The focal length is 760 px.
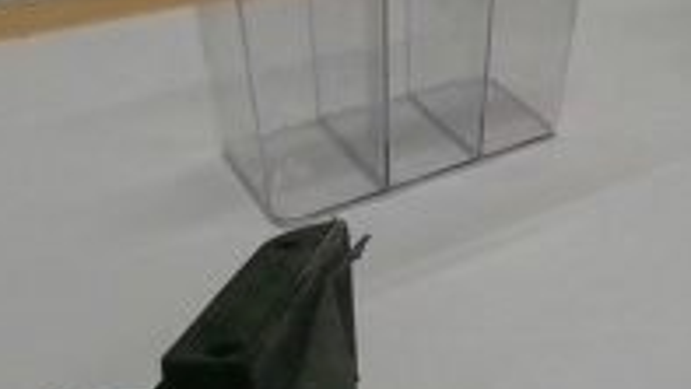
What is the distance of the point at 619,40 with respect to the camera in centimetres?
38.8

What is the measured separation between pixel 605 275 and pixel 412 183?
0.270 ft

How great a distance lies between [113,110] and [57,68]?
0.156 ft

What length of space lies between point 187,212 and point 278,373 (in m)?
0.21

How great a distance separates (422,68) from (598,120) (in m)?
0.11

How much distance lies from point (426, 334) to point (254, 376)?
0.17 metres

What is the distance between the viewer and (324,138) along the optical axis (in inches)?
10.32

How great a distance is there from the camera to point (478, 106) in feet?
0.93

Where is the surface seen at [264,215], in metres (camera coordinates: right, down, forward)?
(-0.027, 0.008, 0.279)

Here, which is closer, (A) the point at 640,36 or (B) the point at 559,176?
(B) the point at 559,176

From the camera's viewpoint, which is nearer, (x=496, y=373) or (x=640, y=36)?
(x=496, y=373)

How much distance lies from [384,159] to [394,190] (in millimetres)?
18

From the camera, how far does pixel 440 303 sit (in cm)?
24.2

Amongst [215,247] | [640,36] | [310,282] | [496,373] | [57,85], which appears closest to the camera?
[310,282]

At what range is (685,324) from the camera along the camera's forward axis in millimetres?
228

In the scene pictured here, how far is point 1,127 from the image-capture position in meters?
0.33

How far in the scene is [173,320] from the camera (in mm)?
242

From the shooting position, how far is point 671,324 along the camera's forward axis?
0.23 m

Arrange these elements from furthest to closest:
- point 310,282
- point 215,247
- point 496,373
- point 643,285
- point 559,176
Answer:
point 559,176 > point 215,247 > point 643,285 > point 496,373 > point 310,282

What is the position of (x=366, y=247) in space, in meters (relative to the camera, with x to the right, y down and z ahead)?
(0.008, 0.018, 0.265)

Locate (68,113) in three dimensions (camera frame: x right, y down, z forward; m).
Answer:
(-0.110, -0.032, 0.340)

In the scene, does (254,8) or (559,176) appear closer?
(254,8)

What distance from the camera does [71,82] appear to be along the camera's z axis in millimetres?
361
